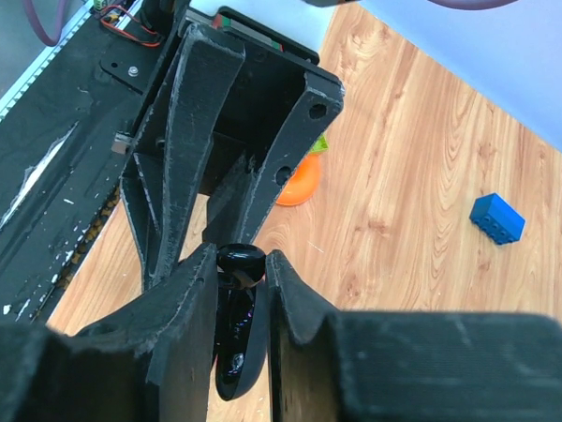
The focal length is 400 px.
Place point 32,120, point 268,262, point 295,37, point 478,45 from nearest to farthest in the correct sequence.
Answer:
point 268,262, point 295,37, point 32,120, point 478,45

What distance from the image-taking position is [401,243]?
52.0 centimetres

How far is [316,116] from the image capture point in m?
0.172

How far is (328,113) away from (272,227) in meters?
0.284

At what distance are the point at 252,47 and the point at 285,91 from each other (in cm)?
2.6

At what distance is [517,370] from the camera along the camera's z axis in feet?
0.106

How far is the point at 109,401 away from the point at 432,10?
29.01 inches

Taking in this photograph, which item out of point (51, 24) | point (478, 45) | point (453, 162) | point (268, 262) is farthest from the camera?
point (478, 45)

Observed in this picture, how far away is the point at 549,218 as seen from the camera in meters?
0.666

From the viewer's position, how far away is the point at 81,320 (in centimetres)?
34.1

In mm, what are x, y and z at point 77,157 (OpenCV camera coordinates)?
(-196, -52, 374)

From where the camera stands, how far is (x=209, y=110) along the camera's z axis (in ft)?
0.507

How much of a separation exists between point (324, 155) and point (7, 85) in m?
0.347

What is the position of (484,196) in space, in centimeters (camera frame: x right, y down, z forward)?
(28.8, -2.1, 58.5)

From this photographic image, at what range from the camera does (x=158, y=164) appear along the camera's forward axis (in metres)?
0.190

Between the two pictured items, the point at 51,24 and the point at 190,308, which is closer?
the point at 190,308

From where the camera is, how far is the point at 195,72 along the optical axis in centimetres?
14.4

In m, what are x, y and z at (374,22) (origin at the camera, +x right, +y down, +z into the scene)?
(0.140, -0.285, 0.613)

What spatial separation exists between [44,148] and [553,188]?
2.460 ft

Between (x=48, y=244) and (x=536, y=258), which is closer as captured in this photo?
(x=48, y=244)

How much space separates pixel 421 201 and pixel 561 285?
278 mm

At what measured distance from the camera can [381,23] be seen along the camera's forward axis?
61.9cm

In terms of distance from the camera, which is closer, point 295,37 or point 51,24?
point 295,37
